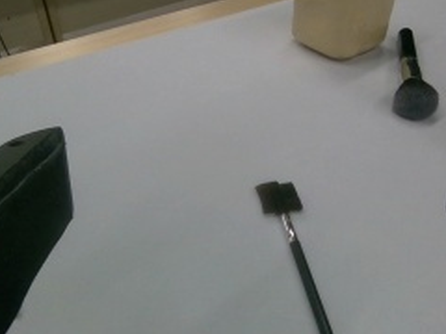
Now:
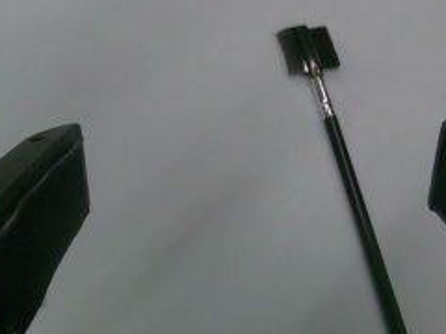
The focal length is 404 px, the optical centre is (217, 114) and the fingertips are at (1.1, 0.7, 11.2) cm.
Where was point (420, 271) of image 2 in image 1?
out of view
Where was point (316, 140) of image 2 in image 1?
[283, 260]
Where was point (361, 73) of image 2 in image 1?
[321, 217]
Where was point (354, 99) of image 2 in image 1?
[315, 233]
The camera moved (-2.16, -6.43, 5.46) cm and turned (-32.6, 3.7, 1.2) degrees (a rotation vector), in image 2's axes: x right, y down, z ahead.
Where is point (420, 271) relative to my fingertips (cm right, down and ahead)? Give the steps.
Same point in image 1: out of view, so can't triangulate
Depth by eye ≈ 15.7 cm
Right of the camera = (x − centre x) × depth ÷ focal length = (420 − 217) × 15.7 ÷ 404 = 7.9 cm
Down from the camera = (y − centre y) × depth ÷ focal length = (271 − 114) × 15.7 ÷ 404 = 6.1 cm
Offset = (right, down, depth) − fingertips = (7.9, 6.1, 15.7) − (1.1, 0.7, 11.2) = (6.8, 5.4, 4.5) cm
Would the fingertips close on that exact spot? no
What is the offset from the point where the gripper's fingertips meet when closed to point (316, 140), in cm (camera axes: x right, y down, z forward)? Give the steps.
Same point in image 1: (283, 260)
Lens distortion: small
With the camera's turn undone = (283, 260) rotated by (32.6, -3.7, -1.2) degrees = (254, 21)
Shift in y = 21 − 140 = -119 px
Pixels from centre = 21 − 114 = -93 px
Depth = (focal length × move down − pixels from centre × move ahead) ÷ shift = (404 × (-6.43) − (-93) × 5.46) ÷ (-119) = (-2597.72 − (-507.78)) ÷ (-119) = -2089.94 ÷ (-119) = 17.6 cm
Right of the camera = (x − centre x) × depth ÷ focal length = (316 − 217) × 17.6 ÷ 404 = 4.3 cm
Down from the camera = (y − centre y) × depth ÷ focal length = (140 − 114) × 17.6 ÷ 404 = 1.1 cm
Offset = (right, down, depth) − fingertips = (4.3, 1.1, 17.6) − (1.1, 0.7, 11.2) = (3.2, 0.4, 6.4) cm
Would the fingertips close on that exact spot? no
